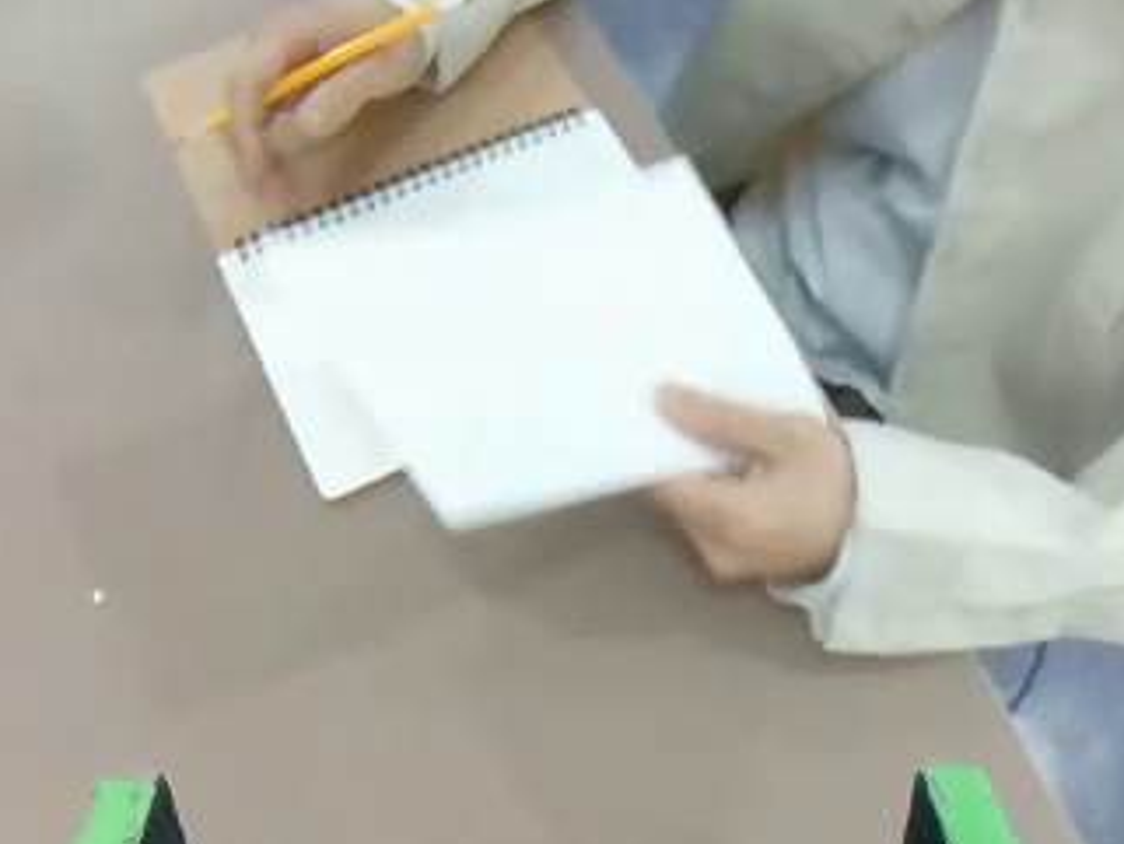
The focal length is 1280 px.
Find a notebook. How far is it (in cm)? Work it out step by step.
Position in the image: (488, 295)
Edge pixels: (257, 348), (670, 165)
Span in pixels = sqrt((670 - 257)^2 + (348 - 165)^2) = 452 px
Real span ≈ 21.1 cm
Depth = focal length * real span / span in pixels = 1280 * 21.1 / 452 = 59.8 cm
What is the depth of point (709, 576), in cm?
55.0
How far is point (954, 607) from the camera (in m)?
0.501
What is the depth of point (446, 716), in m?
0.517
